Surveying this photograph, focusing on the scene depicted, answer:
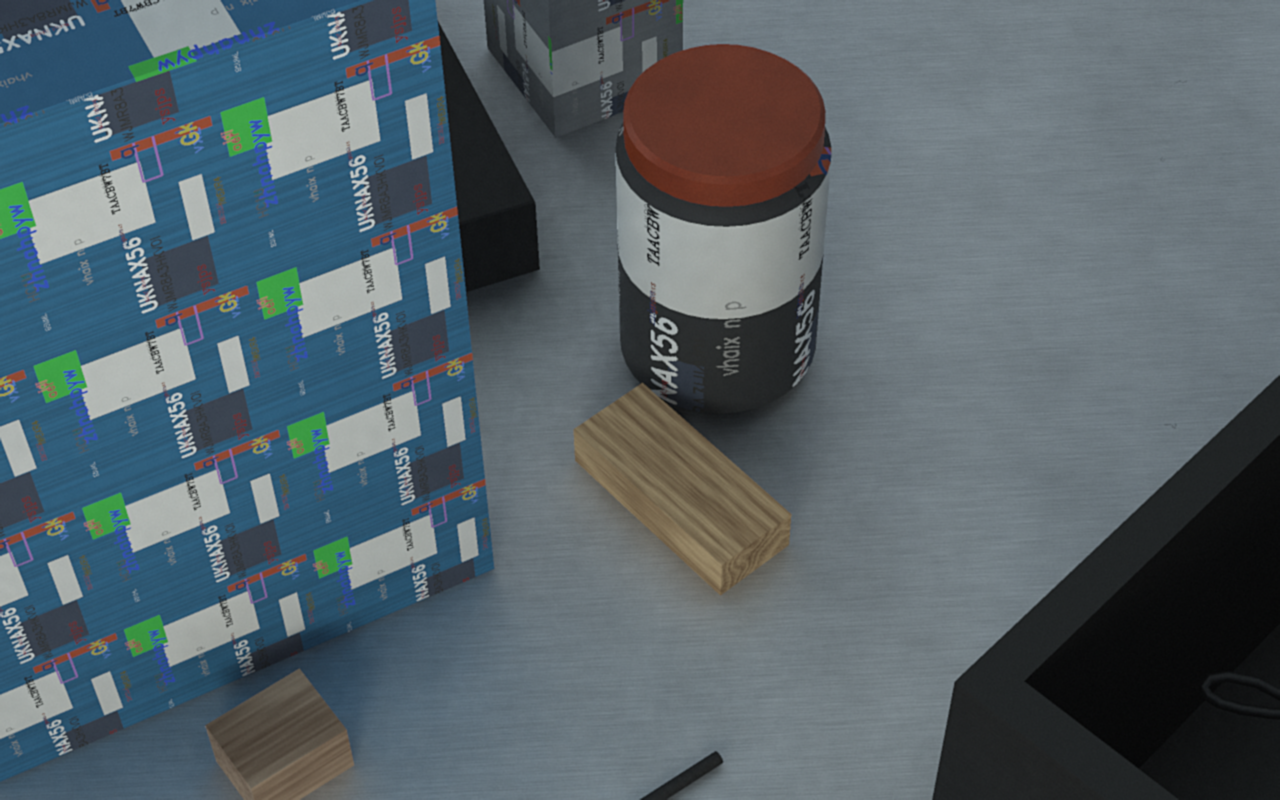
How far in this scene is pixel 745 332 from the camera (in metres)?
0.829

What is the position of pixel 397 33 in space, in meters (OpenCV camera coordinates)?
(-0.067, -0.102, 0.615)

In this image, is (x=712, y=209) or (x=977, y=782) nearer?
(x=977, y=782)

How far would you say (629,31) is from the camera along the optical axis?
947mm

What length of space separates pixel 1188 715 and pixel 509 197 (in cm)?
33.2

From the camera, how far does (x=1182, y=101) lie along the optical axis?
983 millimetres

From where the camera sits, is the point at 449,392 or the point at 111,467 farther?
the point at 449,392

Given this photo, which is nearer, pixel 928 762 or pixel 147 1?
pixel 147 1

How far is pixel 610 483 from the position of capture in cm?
84.3

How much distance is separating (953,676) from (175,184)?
13.43 inches

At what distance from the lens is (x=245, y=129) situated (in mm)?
612

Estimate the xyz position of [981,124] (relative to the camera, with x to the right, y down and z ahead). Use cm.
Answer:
(15.1, -12.1, 97.5)

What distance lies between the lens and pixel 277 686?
0.766 metres

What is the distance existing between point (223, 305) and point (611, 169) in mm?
330

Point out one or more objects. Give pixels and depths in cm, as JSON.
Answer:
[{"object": "block", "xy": [281, 742], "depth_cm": 75.2}]

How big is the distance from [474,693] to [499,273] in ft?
0.651

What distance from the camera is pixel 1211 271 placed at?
3.013 ft

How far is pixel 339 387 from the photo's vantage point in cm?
70.9
